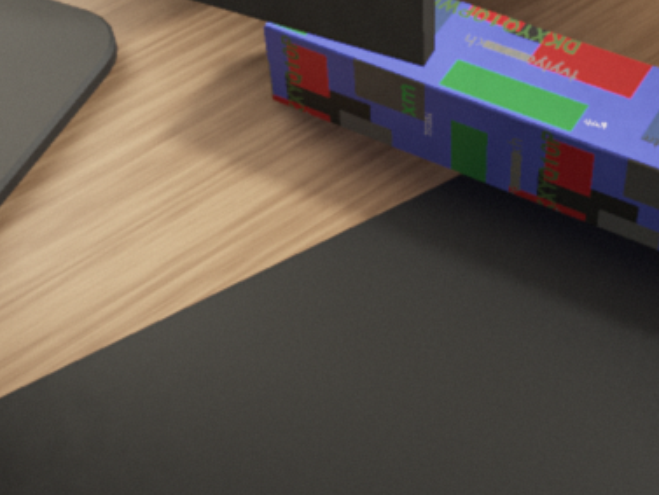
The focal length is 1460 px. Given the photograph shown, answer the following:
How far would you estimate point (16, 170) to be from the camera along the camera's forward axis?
22.52 inches

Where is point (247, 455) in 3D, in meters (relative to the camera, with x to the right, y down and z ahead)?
(-0.028, 0.070, 0.491)

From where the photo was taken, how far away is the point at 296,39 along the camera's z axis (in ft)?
1.85

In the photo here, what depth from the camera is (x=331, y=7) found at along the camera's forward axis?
42.7cm

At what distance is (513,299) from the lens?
20.72 inches

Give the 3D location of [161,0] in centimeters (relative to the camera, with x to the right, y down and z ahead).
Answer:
(-7.4, -10.9, 64.4)

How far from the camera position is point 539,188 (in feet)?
1.80

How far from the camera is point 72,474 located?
0.49m

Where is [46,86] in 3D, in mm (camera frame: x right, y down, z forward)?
(-117, -66, 599)

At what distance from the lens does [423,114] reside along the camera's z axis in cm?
55.3

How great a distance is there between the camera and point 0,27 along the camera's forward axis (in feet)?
2.05

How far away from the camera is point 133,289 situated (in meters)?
0.54
